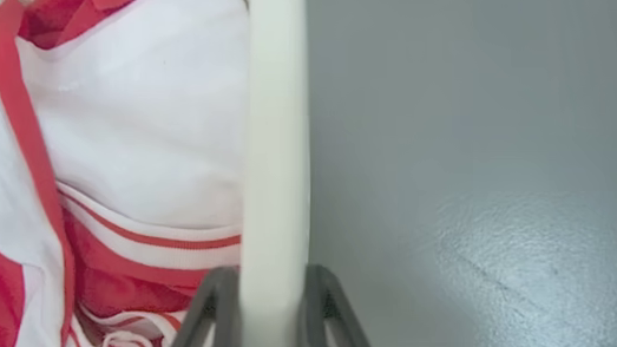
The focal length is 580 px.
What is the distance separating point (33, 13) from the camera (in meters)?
0.221

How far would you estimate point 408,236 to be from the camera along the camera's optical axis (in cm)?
23.6

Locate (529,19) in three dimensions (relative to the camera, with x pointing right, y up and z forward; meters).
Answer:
(0.086, 0.059, 0.241)

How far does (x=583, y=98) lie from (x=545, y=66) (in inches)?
0.73

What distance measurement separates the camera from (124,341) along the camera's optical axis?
208mm

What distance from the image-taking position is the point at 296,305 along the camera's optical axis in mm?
94

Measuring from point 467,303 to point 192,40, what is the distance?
144 millimetres

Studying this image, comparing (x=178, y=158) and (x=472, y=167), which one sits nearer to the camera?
(x=178, y=158)

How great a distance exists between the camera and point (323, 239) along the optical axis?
24.1cm

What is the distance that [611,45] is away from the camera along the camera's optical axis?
235 mm

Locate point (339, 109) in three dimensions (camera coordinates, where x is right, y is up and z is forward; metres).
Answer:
(0.013, 0.026, 0.248)

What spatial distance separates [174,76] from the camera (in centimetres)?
20.4

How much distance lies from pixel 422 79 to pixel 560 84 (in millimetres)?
51

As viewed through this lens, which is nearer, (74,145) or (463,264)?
(74,145)

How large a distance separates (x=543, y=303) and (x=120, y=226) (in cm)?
16.1

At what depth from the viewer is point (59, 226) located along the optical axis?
7.94 inches

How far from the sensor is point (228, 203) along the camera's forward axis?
195 millimetres

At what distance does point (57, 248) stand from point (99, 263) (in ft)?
0.056

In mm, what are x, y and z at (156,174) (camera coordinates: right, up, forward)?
(-53, 0, 199)

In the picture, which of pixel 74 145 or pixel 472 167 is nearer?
pixel 74 145

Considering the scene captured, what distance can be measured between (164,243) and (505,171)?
0.134m
